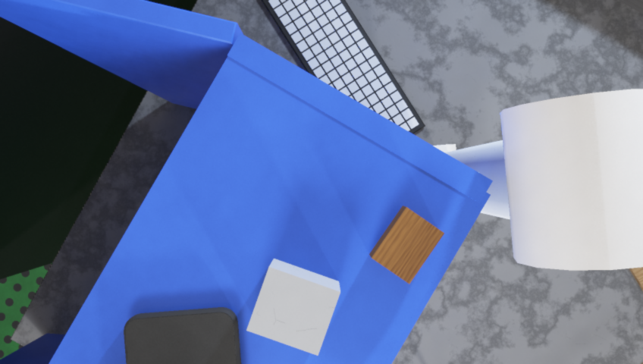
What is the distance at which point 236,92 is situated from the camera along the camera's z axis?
0.337m

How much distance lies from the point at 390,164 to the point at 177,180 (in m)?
0.138

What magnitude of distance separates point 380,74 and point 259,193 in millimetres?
676

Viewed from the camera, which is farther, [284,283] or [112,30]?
[112,30]

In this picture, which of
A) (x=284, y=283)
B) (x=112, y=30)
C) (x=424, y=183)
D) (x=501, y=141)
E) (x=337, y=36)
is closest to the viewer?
(x=284, y=283)

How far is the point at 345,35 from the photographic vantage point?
0.964 m

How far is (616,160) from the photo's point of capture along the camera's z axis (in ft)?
0.955

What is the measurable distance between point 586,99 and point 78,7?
316mm

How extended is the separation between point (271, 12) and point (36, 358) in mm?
714

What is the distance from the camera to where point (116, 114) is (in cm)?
132.3

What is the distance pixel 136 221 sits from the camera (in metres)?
0.338

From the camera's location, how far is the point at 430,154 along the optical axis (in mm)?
337

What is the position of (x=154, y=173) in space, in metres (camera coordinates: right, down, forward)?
(-0.313, -0.016, 0.983)

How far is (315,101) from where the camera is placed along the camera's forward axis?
33.7 centimetres

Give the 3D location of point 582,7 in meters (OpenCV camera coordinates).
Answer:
(0.487, -0.326, 0.980)

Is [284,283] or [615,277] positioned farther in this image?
[615,277]

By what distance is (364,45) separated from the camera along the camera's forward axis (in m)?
0.964
